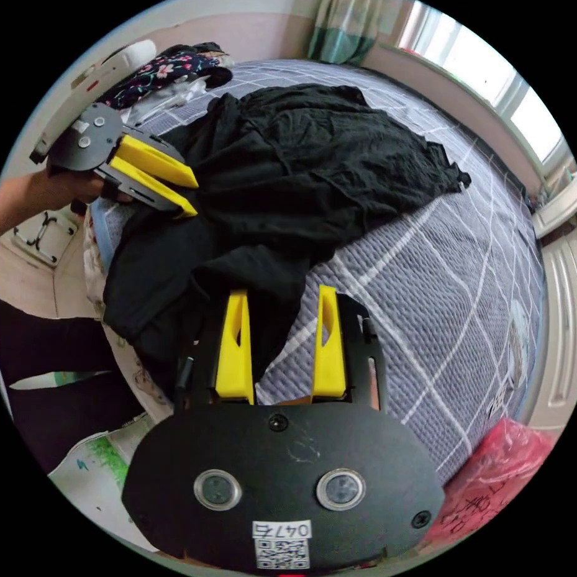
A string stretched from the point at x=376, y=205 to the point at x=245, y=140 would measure 7.6 inches.
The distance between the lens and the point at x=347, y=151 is 8.4 inches.
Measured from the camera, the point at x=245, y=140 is 7.1 inches away.
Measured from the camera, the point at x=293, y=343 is 6.5 inches away.
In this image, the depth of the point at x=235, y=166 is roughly 7.4 inches.
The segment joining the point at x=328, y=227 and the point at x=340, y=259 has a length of 1.5 inches.
